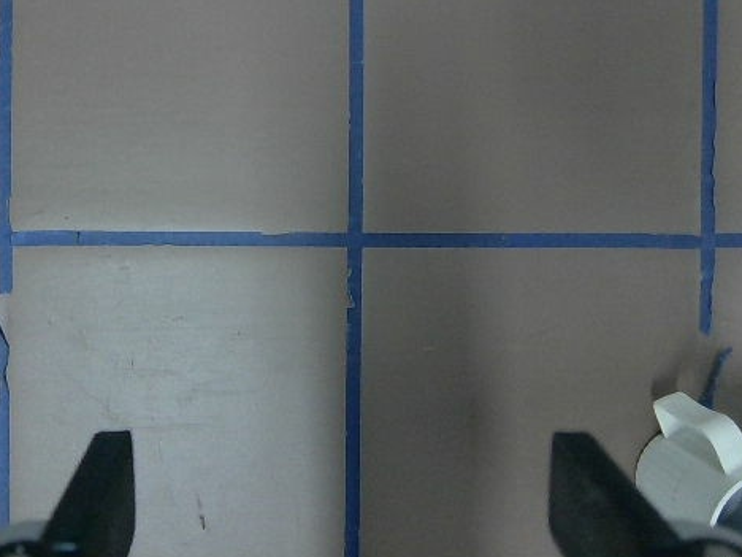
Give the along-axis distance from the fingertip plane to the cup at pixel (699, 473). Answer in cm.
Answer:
26.0 cm
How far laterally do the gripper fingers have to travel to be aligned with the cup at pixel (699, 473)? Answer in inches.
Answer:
9.2 in right
